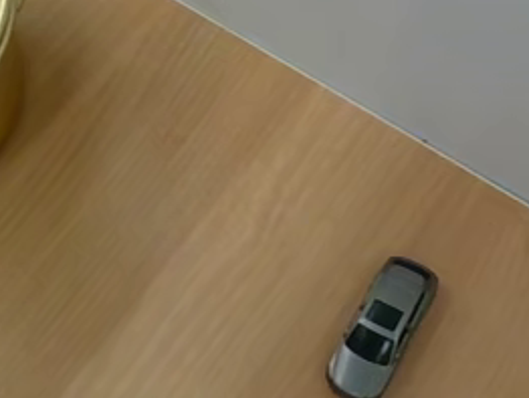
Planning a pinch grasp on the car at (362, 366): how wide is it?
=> 0.024 metres.
